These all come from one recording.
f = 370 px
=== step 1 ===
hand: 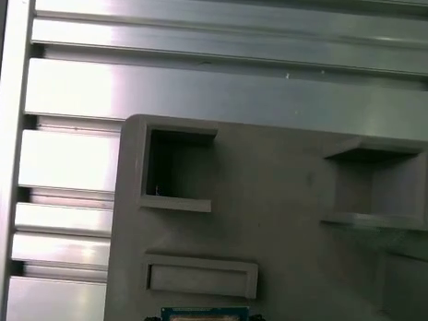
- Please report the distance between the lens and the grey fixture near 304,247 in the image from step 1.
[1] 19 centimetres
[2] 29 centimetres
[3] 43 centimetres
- 1
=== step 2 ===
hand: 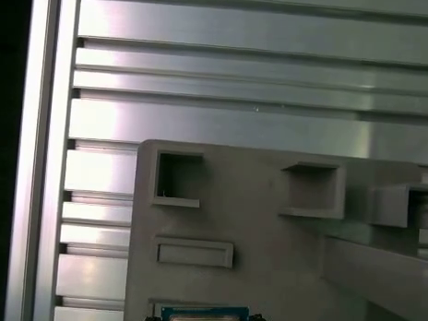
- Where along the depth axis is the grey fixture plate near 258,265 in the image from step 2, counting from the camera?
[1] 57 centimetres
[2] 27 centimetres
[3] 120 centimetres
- 2
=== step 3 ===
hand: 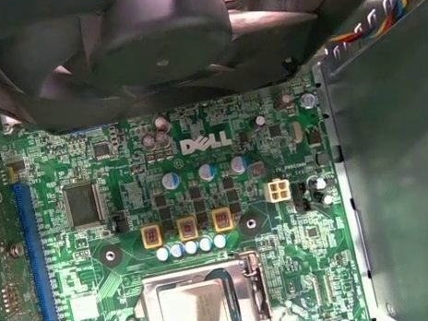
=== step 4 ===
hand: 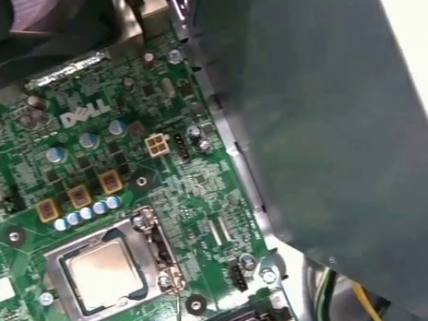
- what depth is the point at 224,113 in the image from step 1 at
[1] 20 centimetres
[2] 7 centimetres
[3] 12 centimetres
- 1
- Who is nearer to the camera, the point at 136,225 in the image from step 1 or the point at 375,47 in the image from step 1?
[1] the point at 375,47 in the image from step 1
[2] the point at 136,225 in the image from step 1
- 2
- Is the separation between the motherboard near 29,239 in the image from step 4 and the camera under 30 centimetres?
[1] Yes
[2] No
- 1
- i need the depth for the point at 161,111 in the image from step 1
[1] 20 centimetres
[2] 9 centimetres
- 1
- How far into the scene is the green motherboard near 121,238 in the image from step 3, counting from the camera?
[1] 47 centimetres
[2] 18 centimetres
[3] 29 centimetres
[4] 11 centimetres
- 2
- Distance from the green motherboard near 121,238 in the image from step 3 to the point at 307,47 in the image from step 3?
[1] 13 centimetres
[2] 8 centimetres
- 1
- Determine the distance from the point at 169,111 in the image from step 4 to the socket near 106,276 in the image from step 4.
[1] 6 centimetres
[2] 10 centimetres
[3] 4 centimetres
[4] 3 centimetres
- 2
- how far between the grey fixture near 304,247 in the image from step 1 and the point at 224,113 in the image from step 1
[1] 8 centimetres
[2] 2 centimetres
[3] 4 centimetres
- 1
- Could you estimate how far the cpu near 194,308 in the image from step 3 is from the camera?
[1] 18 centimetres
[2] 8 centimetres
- 1
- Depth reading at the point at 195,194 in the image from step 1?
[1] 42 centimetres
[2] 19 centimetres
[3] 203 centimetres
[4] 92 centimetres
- 2
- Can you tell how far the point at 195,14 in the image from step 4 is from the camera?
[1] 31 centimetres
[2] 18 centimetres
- 2
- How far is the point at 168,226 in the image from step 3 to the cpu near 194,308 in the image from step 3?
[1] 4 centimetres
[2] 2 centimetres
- 1
